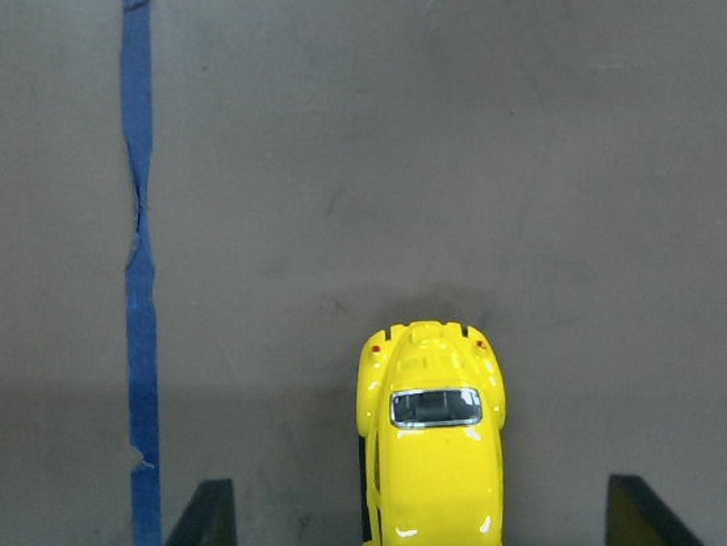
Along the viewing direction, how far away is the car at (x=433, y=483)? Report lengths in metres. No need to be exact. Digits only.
0.15

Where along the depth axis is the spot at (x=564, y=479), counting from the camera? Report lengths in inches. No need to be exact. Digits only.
8

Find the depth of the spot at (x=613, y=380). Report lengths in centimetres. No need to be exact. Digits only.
20

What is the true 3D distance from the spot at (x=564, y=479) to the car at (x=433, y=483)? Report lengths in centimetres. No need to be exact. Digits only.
7

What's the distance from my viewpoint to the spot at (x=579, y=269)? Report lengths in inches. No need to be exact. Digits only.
8

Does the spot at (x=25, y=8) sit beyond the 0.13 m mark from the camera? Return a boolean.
True

